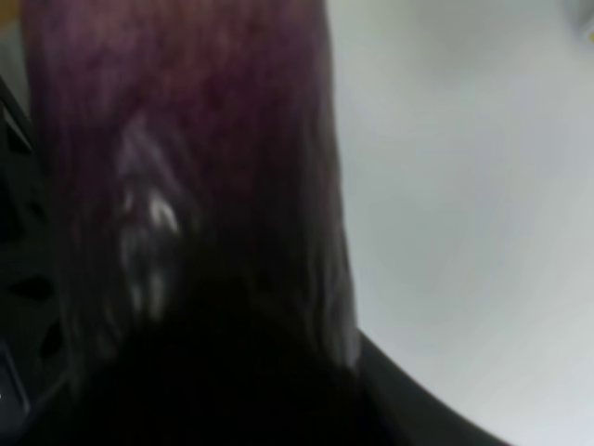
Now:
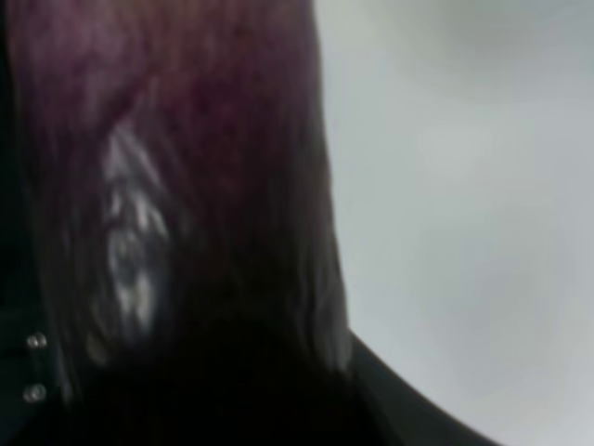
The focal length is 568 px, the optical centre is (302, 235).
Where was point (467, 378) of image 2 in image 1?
[404, 310]
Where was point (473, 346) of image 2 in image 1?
[409, 277]
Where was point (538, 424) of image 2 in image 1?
[474, 348]
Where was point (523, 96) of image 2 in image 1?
[447, 16]
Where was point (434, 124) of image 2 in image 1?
[359, 51]
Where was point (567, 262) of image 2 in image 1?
[496, 187]
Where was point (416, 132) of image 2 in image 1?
[340, 61]
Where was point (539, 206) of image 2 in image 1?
[467, 131]
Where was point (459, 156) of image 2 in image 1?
[386, 84]
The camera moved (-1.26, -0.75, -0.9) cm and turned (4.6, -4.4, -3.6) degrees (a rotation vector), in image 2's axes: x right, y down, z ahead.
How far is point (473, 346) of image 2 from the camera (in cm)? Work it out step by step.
Same point in image 1: (409, 277)
Lens distortion: small
With the camera's turn undone = (409, 277) rotated by (-4.6, 4.4, 3.6) degrees = (452, 333)
Shift in x = 452 − 473 = -21 px
Pixels from centre = 452 − 302 = 150 px
Depth = (focal length × move right − pixels from centre × move ahead) / shift = (568 × (-1.26) − 150 × (-0.9)) / (-21) = (-715.68 − (-135)) / (-21) = -580.68 / (-21) = 27.7 cm
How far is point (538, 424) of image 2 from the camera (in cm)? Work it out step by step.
Same point in image 1: (474, 348)
Lens distortion: small
With the camera's turn undone = (474, 348) rotated by (-4.6, 4.4, 3.6) degrees = (518, 413)
Shift in x = 518 − 538 = -20 px
Pixels from centre = 518 − 302 = 216 px
Depth = (focal length × move right − pixels from centre × move ahead) / shift = (568 × (-1.26) − 216 × (-0.9)) / (-20) = (-715.68 − (-194.4)) / (-20) = -521.28 / (-20) = 26.1 cm
